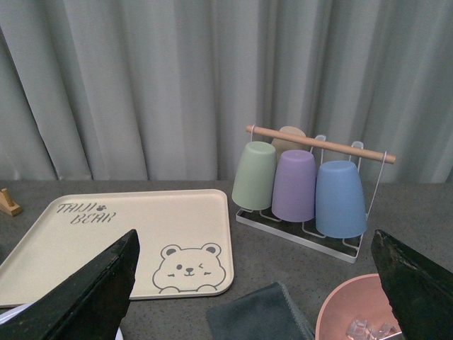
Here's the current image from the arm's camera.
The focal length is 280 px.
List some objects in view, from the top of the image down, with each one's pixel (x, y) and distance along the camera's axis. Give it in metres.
gray curtain: [100, 89], 0.575 m
purple cup: [295, 178], 0.447 m
green cup: [253, 187], 0.486 m
small wooden object: [8, 205], 0.580 m
blue cup: [340, 212], 0.425 m
cup drying rack: [306, 234], 0.510 m
cream bear tray: [184, 236], 0.527 m
dark gray cloth: [270, 312], 0.376 m

